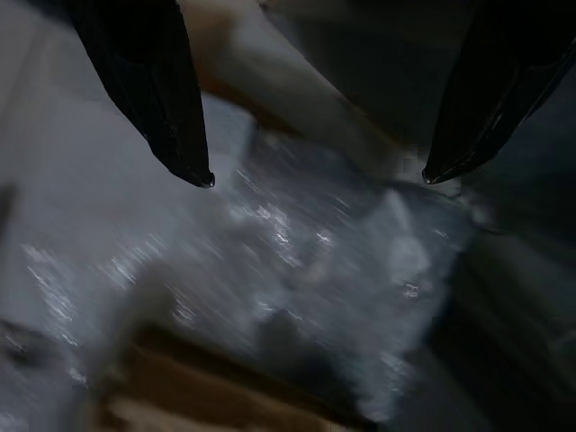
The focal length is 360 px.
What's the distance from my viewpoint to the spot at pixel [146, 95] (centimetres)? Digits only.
7.2
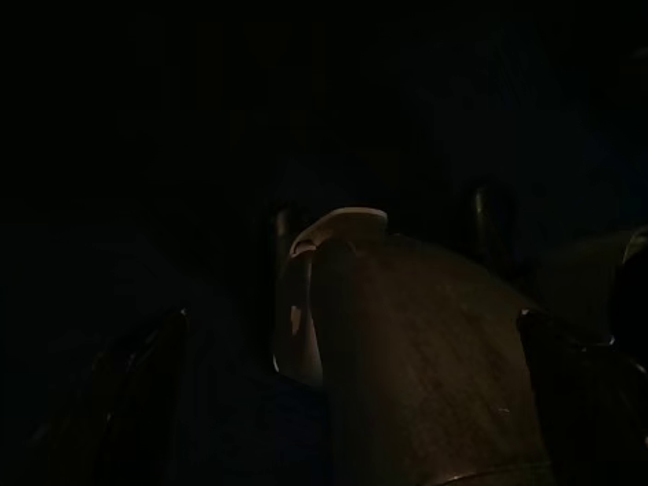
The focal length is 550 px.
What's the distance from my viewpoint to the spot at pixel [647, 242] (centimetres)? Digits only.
30.8
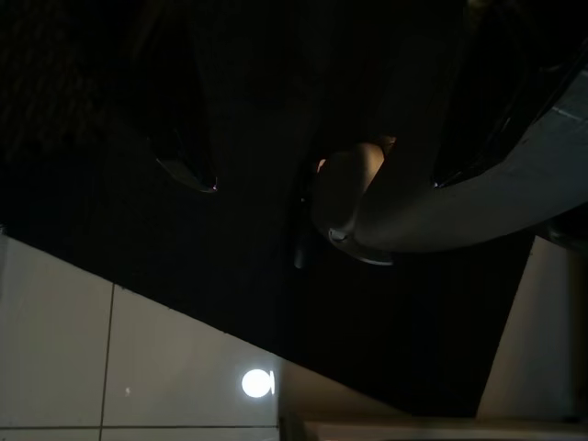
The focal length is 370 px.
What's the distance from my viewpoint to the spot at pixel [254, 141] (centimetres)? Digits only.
62.5
